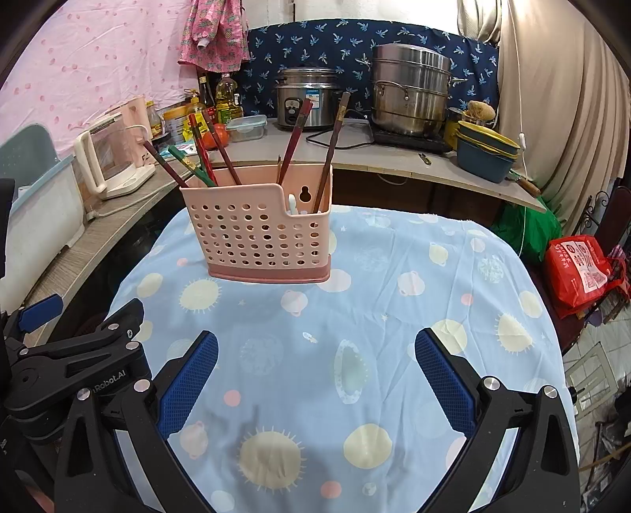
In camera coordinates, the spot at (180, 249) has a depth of 0.39 metres.
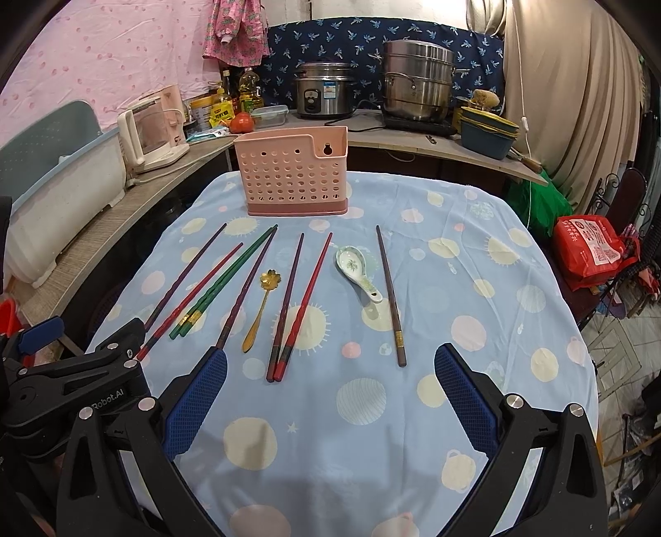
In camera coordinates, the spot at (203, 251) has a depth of 0.38 metres.
